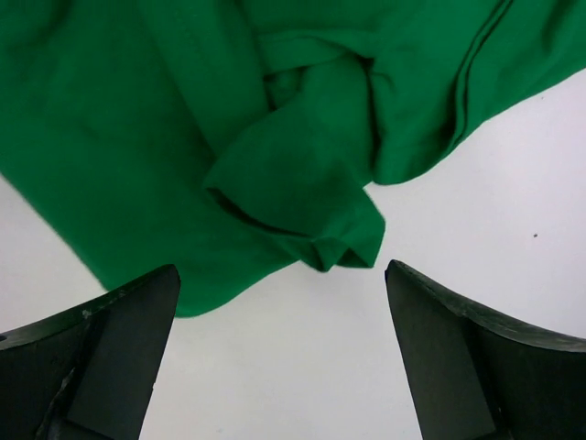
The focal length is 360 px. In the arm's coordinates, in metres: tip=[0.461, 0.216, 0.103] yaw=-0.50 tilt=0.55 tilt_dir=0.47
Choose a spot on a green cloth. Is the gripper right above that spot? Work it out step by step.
Green cloth: at (208, 137)
Where the gripper would land: (254, 223)
Error right in the picture ~ -0.021 m
Error up in the picture ~ 0.050 m
Picture right, in the arm's axes = (cos(yaw), sin(yaw)) = (cos(-0.50), sin(-0.50)) = (0.878, -0.479)
Picture up, in the arm's axes = (-sin(yaw), cos(yaw)) = (0.479, 0.878)
Move = error right * picture right + error up * picture up = -0.021 * (0.878, -0.479) + 0.050 * (0.479, 0.878) = (0.006, 0.054) m
Target = tip + move = (0.461, 0.216) + (0.006, 0.054) = (0.467, 0.270) m
Length of the move = sqrt(0.006**2 + 0.054**2) = 0.054 m
Lined up (within 0.02 m)? 0.054 >= 0.02, so no
